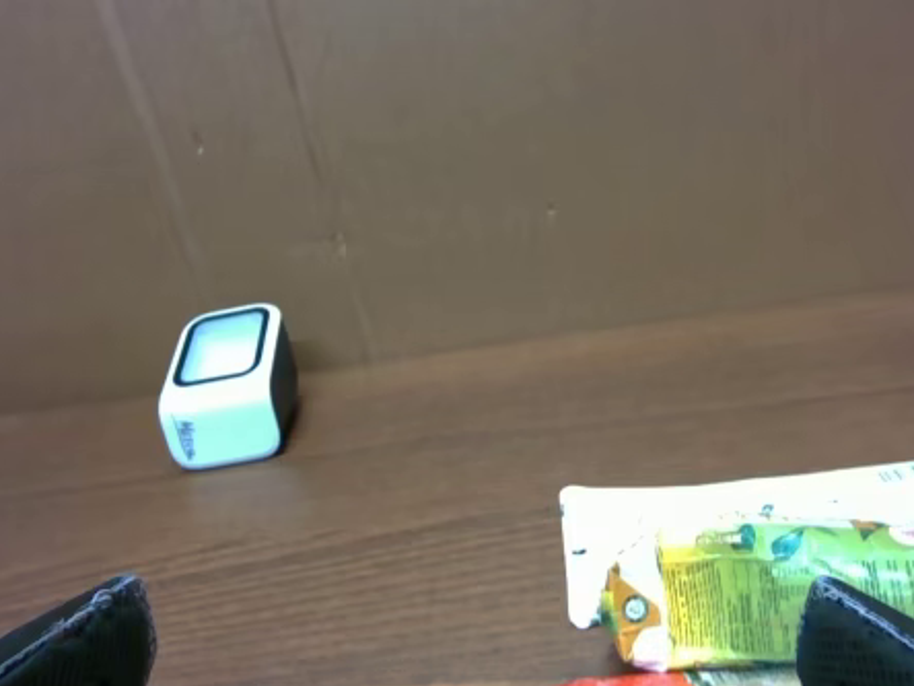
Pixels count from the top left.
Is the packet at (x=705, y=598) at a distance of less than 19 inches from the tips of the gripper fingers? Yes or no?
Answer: Yes
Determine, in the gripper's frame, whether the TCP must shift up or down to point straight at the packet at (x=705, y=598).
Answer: Down
